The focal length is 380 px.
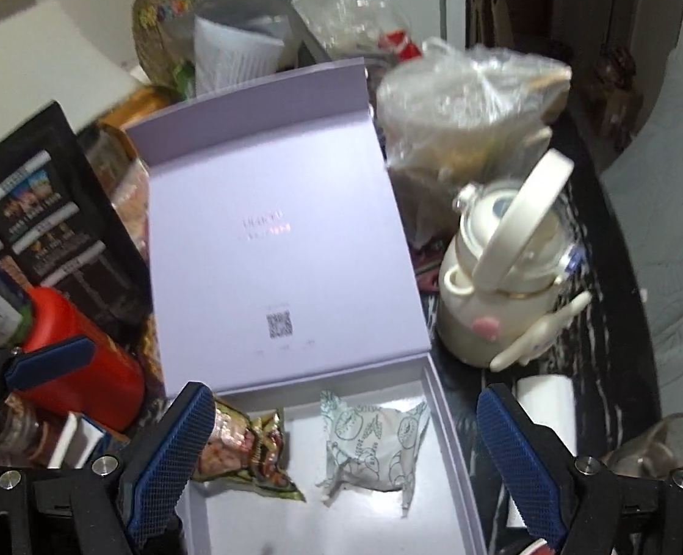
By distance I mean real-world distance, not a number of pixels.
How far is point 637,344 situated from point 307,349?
34.5 cm

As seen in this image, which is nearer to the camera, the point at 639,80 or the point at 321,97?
the point at 321,97

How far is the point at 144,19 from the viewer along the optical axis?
354mm

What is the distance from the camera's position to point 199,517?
0.26 m

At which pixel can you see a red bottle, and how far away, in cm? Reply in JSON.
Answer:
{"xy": [106, 383], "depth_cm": 29.7}

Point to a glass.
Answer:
(672, 451)

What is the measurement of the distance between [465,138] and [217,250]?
0.756 ft

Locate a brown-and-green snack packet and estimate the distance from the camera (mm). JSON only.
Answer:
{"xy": [245, 451], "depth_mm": 259}

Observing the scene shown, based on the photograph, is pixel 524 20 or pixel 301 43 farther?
pixel 524 20

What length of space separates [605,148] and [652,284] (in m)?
1.59

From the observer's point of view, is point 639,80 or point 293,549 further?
point 639,80

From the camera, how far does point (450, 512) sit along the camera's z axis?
25.2 cm

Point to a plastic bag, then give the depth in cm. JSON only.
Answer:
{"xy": [470, 109], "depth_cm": 27.9}

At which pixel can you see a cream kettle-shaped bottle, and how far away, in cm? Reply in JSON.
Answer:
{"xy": [507, 286], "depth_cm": 22.8}

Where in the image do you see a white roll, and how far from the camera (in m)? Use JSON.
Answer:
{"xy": [544, 402], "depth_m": 0.269}

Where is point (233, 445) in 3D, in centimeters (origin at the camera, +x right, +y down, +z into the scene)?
(-8.3, 12.8, 25.9)

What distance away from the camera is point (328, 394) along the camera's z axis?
1.009 ft

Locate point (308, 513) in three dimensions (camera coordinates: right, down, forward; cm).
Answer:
(-2.8, 19.5, 26.7)

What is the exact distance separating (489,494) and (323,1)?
683 mm

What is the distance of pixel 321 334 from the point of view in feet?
0.95

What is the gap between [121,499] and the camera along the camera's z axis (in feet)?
0.20

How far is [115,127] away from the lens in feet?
1.35

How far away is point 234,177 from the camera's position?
0.32 meters
